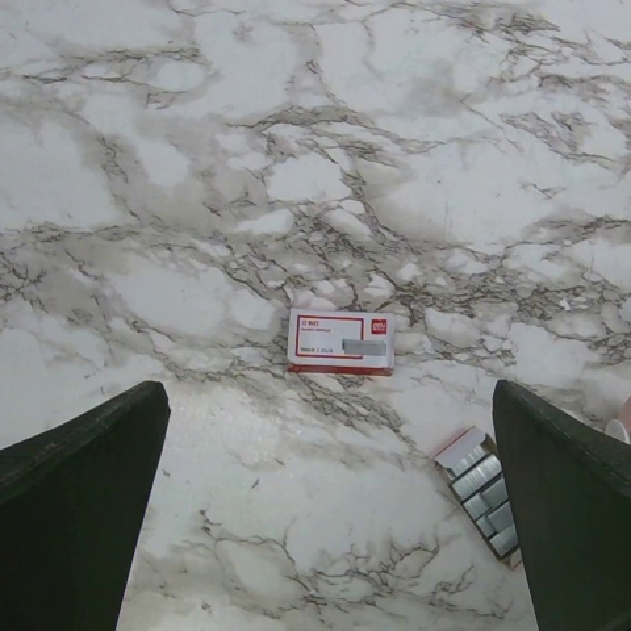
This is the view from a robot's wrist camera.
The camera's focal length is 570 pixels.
How much approach distance remains between the fingertips and the flat red-and-white box at (342, 342) (cm)? Number only.
=> 14.3
